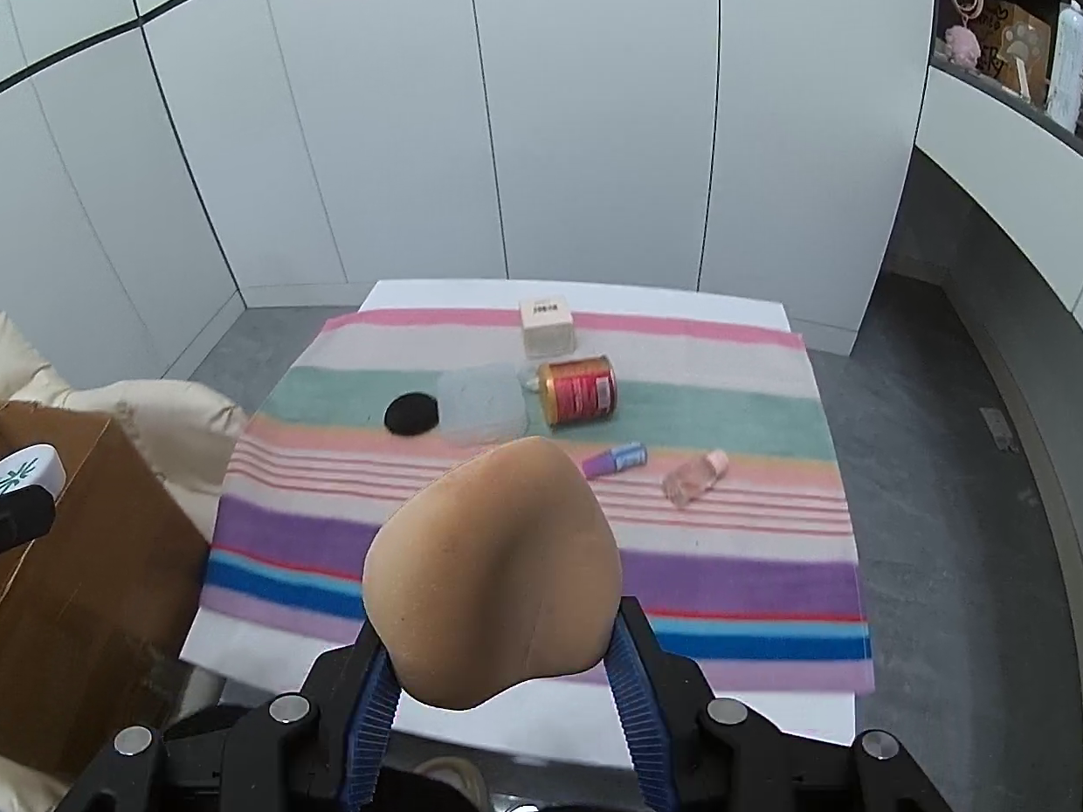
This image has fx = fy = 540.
Which way should I slide the picture under the crop box to centre the box at (54, 581), right or left? Answer: right
If the left and right halves of the photo were swapped, would the part of the box at (54, 581) end up in the right half? Answer: yes
